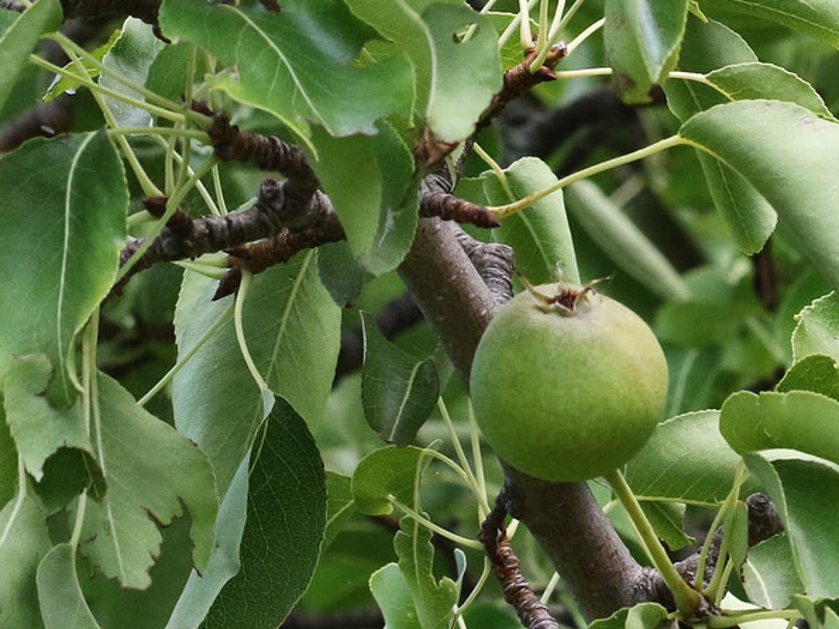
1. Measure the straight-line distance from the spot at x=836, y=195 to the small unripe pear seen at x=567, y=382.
64 mm.
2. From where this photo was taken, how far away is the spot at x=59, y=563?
669 mm.
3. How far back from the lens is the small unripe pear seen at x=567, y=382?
624 mm.
